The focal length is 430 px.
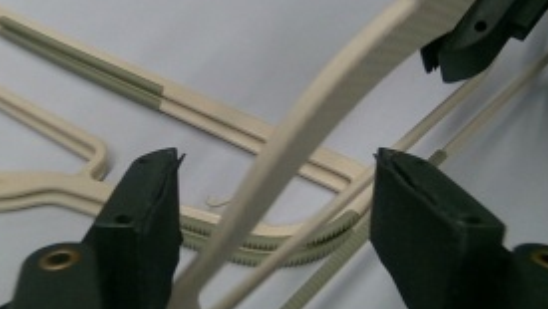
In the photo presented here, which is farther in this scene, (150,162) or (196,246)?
(196,246)

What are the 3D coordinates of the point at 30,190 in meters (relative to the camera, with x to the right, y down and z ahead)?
(-0.126, 0.019, 0.213)

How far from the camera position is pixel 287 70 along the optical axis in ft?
0.955

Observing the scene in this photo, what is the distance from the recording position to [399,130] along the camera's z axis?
0.866 ft

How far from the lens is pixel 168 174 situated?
0.293 ft

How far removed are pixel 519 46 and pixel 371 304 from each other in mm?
225

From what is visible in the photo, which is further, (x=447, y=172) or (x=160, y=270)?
(x=447, y=172)

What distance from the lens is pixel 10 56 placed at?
0.930 ft

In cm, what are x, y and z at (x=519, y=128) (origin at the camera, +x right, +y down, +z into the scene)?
(14.4, -1.5, 27.1)

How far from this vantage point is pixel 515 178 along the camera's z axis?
24.8 cm

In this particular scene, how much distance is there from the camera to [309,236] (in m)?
0.209

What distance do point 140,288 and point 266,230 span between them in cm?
14.0

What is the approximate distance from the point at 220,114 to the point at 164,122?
0.034 metres

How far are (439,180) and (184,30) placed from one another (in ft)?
0.856

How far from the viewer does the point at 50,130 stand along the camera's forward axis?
0.246 metres

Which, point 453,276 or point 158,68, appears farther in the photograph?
point 158,68

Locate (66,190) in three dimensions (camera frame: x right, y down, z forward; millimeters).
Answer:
(-108, 19, 215)

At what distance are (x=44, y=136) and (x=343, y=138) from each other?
0.176 meters

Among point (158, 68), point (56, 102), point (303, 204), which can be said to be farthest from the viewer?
point (158, 68)

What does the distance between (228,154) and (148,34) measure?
0.124 meters

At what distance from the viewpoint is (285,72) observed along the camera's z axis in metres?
0.289

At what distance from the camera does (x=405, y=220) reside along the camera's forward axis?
0.089m

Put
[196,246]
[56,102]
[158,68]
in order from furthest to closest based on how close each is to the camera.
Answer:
[158,68], [56,102], [196,246]
